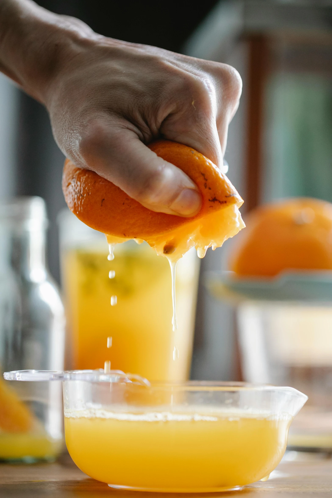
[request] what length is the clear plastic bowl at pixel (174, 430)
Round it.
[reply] 0.15 metres
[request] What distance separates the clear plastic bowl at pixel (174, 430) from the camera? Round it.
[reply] 0.43 metres
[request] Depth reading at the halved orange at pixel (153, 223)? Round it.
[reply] 0.41 metres
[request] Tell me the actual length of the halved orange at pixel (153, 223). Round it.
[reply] 0.08 metres
